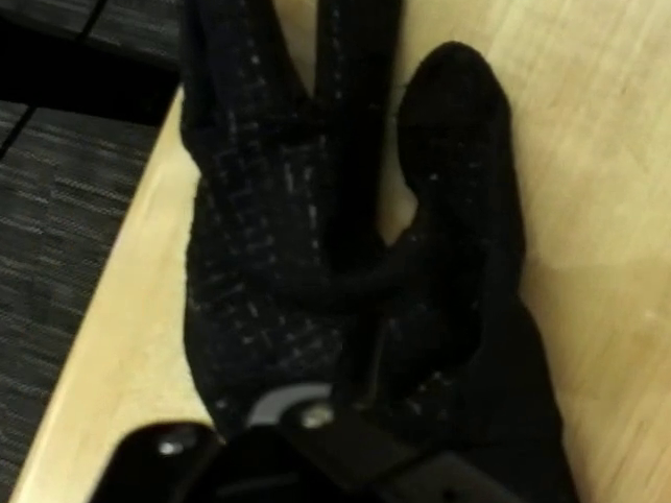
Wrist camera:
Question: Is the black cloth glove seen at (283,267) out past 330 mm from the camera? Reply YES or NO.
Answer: NO

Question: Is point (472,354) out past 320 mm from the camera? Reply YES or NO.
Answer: NO

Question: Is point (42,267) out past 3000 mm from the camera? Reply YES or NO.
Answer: NO

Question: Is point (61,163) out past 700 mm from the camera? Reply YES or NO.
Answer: YES

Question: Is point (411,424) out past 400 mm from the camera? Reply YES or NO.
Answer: NO

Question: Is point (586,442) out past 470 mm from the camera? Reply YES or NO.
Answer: NO

